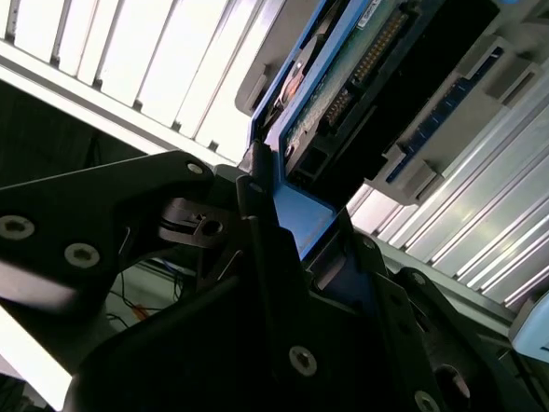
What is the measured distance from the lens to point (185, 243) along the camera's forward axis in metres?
0.106

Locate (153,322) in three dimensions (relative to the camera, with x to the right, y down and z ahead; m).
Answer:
(-0.022, 0.021, 0.065)

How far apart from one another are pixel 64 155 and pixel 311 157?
138.7 centimetres

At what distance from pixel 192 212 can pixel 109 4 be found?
11.17 inches

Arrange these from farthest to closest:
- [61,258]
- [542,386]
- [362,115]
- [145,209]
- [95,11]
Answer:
[542,386]
[95,11]
[362,115]
[145,209]
[61,258]

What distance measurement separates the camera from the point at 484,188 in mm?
377

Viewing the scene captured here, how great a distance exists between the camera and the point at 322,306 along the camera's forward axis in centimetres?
8.9

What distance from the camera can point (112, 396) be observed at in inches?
2.02

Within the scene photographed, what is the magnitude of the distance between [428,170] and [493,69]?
9.6 cm

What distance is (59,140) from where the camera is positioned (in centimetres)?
125.4

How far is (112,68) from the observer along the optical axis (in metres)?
0.328

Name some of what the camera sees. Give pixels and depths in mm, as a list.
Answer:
- green circuit board (340, 86): 122 mm

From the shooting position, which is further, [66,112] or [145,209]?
[66,112]

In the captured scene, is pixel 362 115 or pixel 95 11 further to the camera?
pixel 95 11

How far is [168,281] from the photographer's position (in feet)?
4.436

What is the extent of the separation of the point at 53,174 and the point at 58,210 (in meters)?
1.468

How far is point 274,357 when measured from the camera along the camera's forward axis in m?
0.063

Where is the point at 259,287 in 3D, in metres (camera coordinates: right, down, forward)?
(-0.003, 0.017, 0.076)
